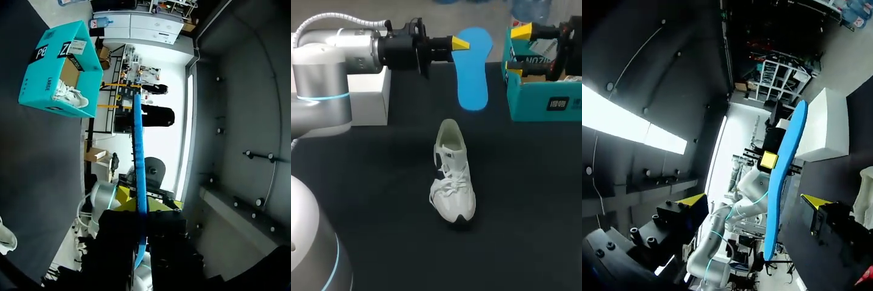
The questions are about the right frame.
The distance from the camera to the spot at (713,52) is 3.27m.
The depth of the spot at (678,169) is 4.11m.
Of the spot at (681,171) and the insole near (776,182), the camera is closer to the insole near (776,182).
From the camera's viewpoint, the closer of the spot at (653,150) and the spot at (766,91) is the spot at (653,150).
